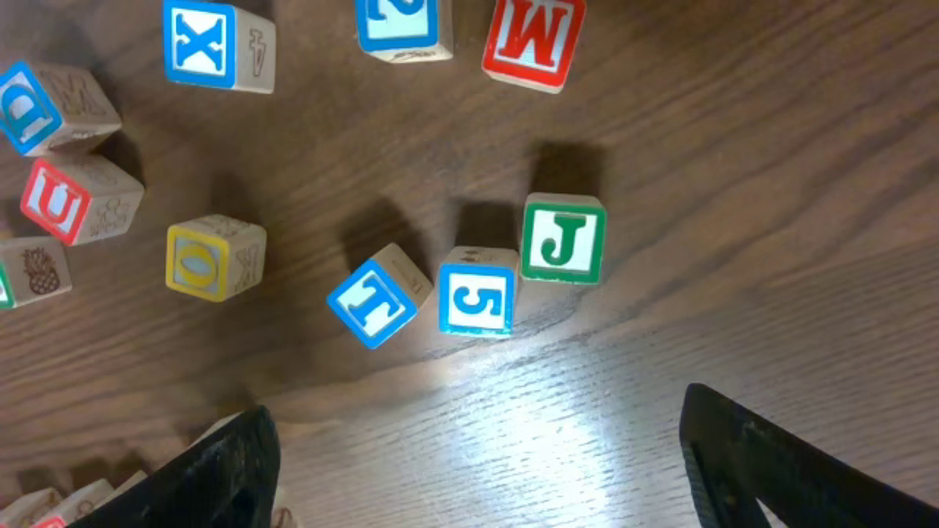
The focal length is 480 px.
If the camera image were accidentally flipped horizontally twice, which side of the gripper would the yellow-faced cube at (216, 244) be on, right or left? left
Are both of these false from the camera's view: 'the blue-edged block at (31, 122) is right of the gripper' and 'the gripper is left of the blue-edged block at (31, 122)'? yes
For someone standing across from the camera and looking straight back at it, is the yellow-faced cube at (216, 244) to the right or left of the blue-edged block at (31, 122)? left
Consider two statements: the blue-printed cube at (220, 38) is to the right of the green block at (565, 217), and the blue-printed cube at (220, 38) is to the left of the green block at (565, 217). Which statement fails, the second claim or the first claim? the first claim
After applying np.flipud to the image, which would appear higher, the green block at (565, 217) or the blue-printed cube at (220, 38)? the green block
Which side of the photo is the blue-printed cube at (220, 38) not on, right or left? right
